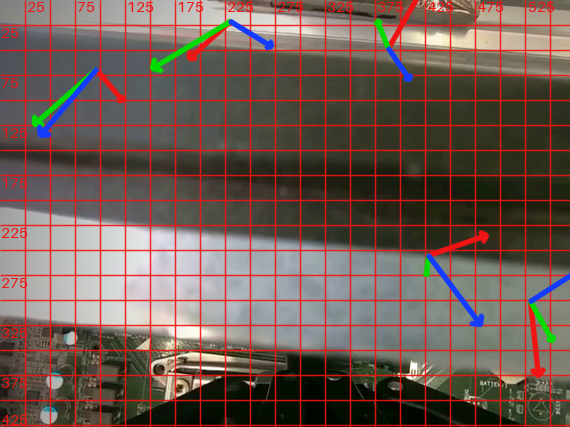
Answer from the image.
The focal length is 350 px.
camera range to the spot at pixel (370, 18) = 21 cm
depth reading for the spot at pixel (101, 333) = 17 cm
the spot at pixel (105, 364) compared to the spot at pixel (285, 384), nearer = The spot at pixel (285, 384)
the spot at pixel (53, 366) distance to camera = 17 cm
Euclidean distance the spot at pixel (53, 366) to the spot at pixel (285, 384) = 13 cm
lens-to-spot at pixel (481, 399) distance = 16 cm
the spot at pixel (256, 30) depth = 21 cm
